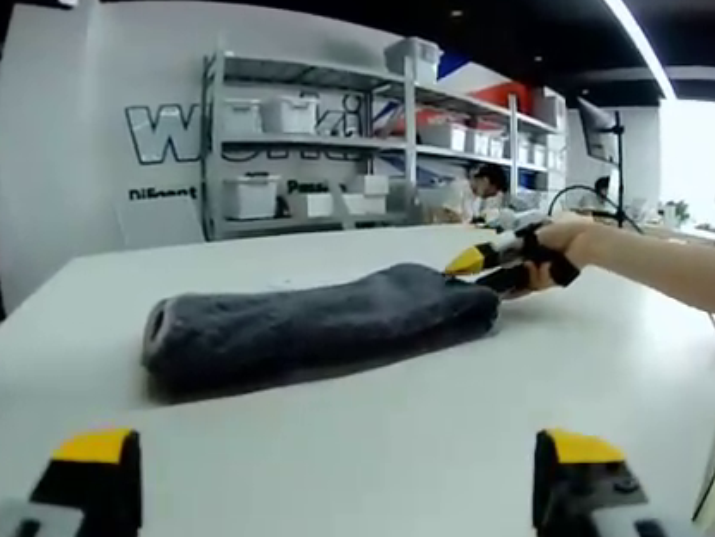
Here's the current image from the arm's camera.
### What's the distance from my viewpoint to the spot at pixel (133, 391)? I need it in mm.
Approximately 249 mm

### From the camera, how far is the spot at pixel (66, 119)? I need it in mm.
Approximately 1668 mm

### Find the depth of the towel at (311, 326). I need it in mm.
Approximately 300 mm

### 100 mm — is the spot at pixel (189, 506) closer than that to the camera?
No

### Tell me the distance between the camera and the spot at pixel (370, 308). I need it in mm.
Approximately 346 mm

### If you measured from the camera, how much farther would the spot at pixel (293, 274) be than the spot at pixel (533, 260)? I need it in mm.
Approximately 223 mm

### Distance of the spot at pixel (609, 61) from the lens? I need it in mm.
Approximately 3778 mm

